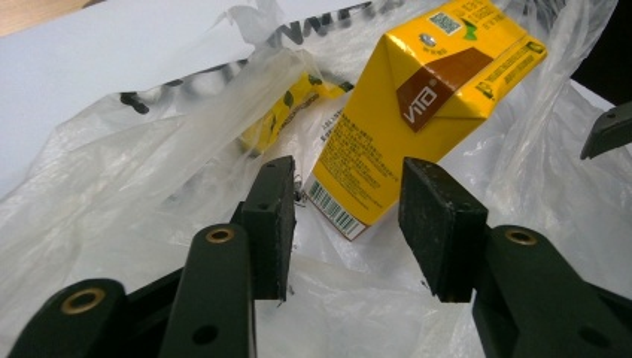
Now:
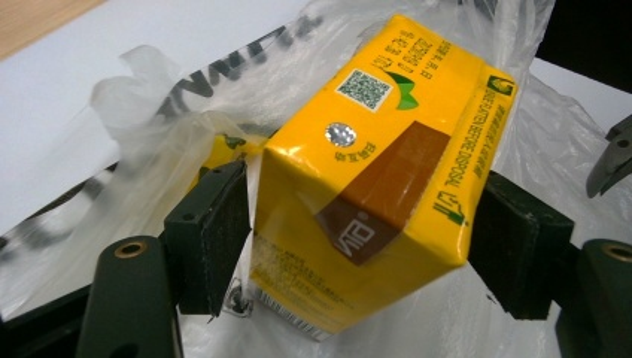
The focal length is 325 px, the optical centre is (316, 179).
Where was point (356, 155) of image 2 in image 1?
[435, 52]
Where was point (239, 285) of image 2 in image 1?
[298, 182]
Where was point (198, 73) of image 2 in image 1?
[296, 23]
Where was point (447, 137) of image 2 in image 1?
[491, 59]
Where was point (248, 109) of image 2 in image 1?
[328, 60]
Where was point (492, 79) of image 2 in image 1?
[530, 43]
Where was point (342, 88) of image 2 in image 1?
[431, 19]
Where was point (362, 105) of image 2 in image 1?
[442, 30]
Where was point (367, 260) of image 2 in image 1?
[424, 124]
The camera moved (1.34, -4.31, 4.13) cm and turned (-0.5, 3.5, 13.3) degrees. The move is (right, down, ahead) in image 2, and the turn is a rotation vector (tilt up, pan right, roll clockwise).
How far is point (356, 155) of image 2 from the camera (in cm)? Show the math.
Match in image 1: (435, 52)
Lens distortion: small
Without the rotation = (435, 52) rotated by (0.5, -3.5, -13.3) degrees = (382, 30)
Disparity in y = 30 - 155 = -125 px
Pixels from centre = 30 - 179 = -149 px
Depth = (focal length · move down - pixels from centre · move ahead) / disparity = (325 · (-4.31) - (-149) · 4.13) / (-125) = (-1400.75 - (-615.37)) / (-125) = -785.38 / (-125) = 6.3 cm
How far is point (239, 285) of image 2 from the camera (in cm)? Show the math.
Match in image 1: (298, 182)
Lens distortion: small
Without the rotation = (298, 182) rotated by (0.5, -3.5, -13.3) degrees = (279, 186)
Disparity in y = 186 - 285 = -99 px
Pixels from centre = 186 - 179 = 7 px
Depth = (focal length · move down - pixels from centre · move ahead) / disparity = (325 · (-4.31) - 7 · 4.13) / (-99) = (-1400.75 - 28.91) / (-99) = -1429.66 / (-99) = 14.4 cm
